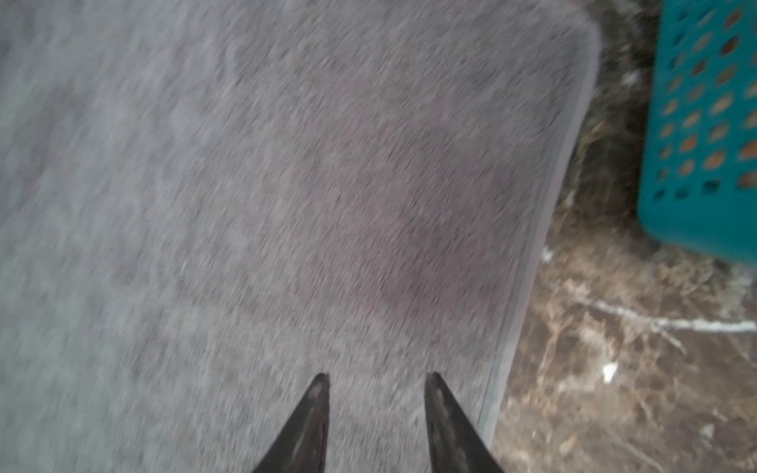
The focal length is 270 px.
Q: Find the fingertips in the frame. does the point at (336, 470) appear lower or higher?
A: lower
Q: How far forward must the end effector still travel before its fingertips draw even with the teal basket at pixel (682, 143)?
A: roughly 6.9 cm
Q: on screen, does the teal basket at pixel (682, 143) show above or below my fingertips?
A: above
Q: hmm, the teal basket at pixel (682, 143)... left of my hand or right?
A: right
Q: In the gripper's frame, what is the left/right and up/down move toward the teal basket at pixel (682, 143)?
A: 14.9 cm right, 6.8 cm up
